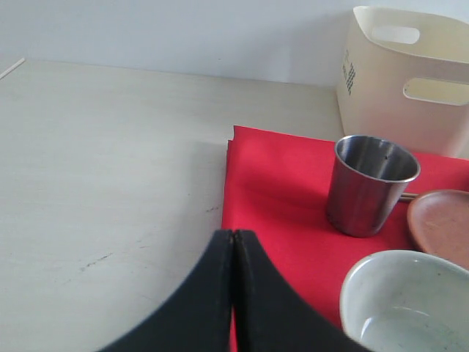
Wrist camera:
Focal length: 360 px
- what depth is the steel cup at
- 0.313 m
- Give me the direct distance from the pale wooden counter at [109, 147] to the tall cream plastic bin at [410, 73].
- 0.377 m
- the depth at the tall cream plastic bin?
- 0.419 m
